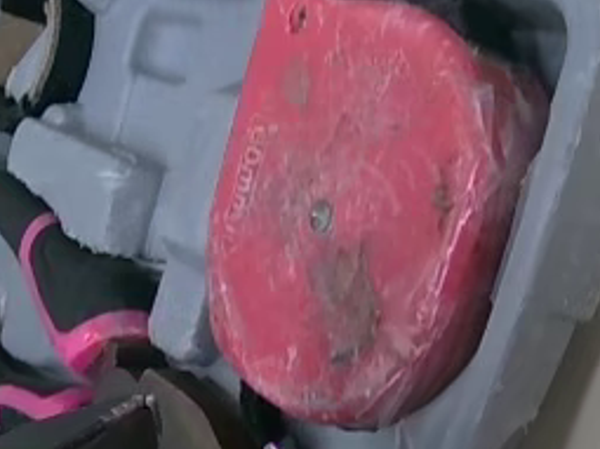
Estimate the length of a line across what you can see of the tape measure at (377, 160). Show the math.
Real size ≈ 5.5 cm
Edge pixels: (305, 419), (420, 9)
Size in pixels = √((420 − 305)² + (419 − 9)²) = 426 px
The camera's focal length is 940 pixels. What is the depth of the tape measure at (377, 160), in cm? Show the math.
Distance from the camera = focal length × real size / size in pixels = 940 × 5.5 / 426 = 12.1 cm
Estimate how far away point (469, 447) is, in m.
0.109
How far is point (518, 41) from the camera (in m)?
0.117
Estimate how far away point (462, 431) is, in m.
0.110
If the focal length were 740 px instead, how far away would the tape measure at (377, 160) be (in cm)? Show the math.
Distance from the camera = focal length × real size / size in pixels = 740 × 5.5 / 426 = 9.6 cm
